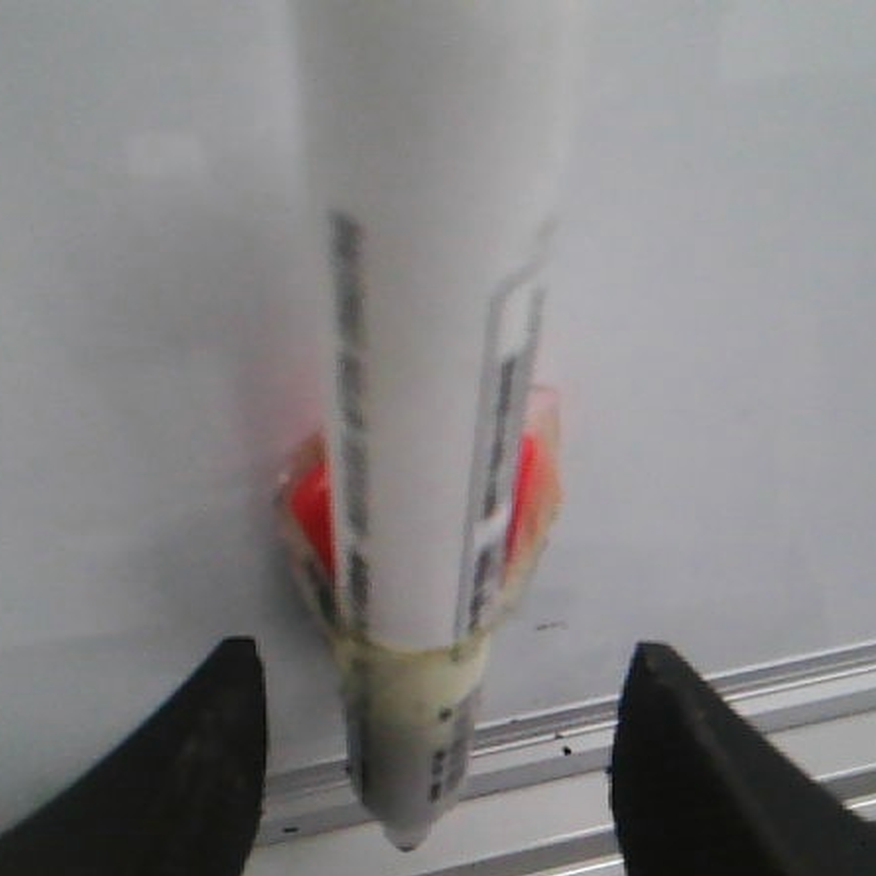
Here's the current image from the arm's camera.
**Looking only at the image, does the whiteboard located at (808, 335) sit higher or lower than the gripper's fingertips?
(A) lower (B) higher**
B

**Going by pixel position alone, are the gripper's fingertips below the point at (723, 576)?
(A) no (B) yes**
B

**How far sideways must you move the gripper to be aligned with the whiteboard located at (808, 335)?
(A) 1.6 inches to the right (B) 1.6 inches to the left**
A

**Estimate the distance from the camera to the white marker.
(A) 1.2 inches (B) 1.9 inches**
B

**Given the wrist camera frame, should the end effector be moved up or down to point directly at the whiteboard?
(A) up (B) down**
A

